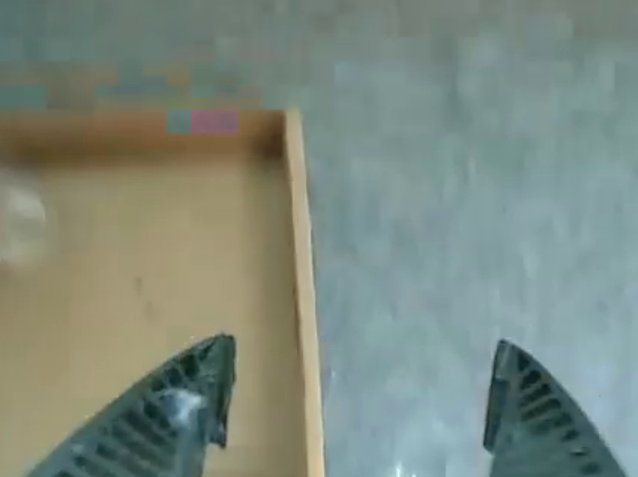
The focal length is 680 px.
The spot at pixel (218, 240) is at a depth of 27.8 cm.
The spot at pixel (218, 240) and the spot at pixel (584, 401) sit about 15.8 cm from each other.
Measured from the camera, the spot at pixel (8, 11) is 30.2 cm away.
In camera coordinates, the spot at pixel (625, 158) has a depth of 28.5 cm.
